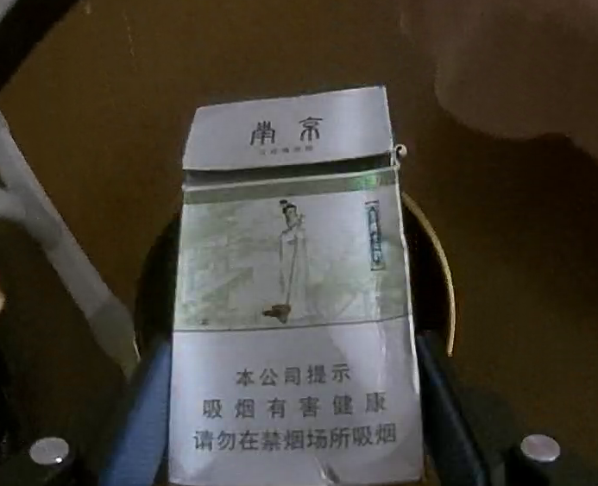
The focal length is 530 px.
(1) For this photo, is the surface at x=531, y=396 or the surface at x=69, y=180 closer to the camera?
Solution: the surface at x=531, y=396
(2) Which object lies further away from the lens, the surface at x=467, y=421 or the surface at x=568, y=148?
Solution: the surface at x=568, y=148
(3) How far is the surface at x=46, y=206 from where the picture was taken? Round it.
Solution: about 26 inches
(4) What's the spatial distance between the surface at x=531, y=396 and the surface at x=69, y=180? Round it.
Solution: about 25 inches
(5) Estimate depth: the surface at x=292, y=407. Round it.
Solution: about 4 inches
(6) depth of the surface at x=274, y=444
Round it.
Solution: about 4 inches
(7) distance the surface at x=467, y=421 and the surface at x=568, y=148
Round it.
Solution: about 20 inches
